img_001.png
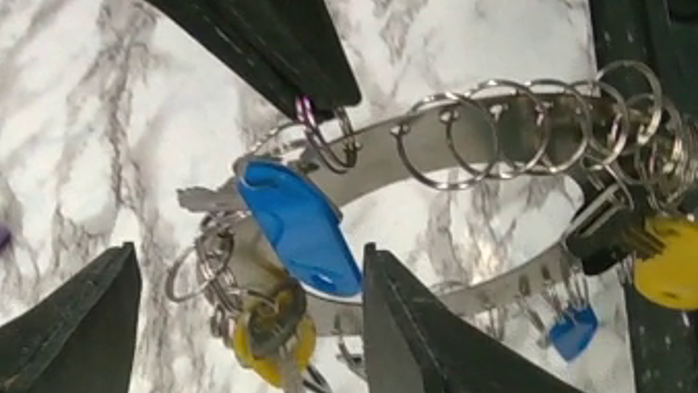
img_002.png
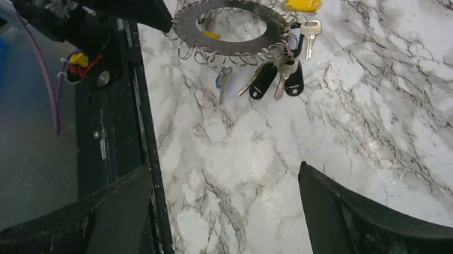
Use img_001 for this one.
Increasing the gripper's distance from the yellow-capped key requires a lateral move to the left.
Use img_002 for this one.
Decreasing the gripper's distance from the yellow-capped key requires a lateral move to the right.
